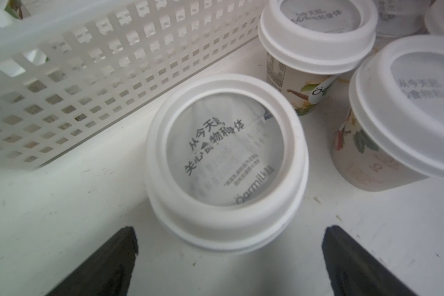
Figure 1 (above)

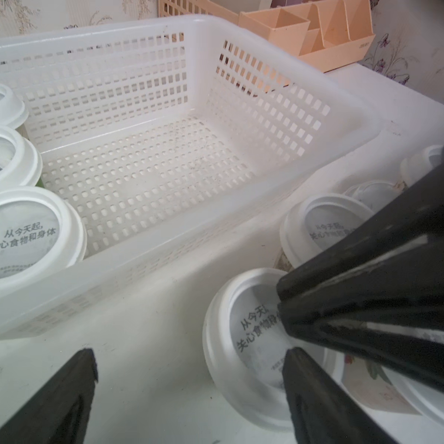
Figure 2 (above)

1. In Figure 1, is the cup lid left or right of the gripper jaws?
right
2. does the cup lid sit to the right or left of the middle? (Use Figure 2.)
left
